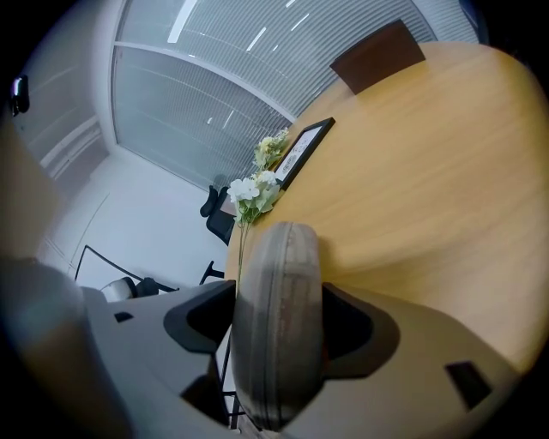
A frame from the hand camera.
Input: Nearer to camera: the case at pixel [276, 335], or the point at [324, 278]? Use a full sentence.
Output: From the camera's viewpoint, the closer of the case at pixel [276, 335] and the point at [324, 278] is the case at pixel [276, 335].
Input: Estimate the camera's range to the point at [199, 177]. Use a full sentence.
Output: Measured from the camera, the point at [199, 177] is 1.193 metres away.
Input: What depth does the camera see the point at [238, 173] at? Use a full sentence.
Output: The point at [238, 173] sits 1.119 metres from the camera.
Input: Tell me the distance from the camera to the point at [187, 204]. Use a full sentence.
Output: The estimated depth of the point at [187, 204] from the camera is 1.236 metres.
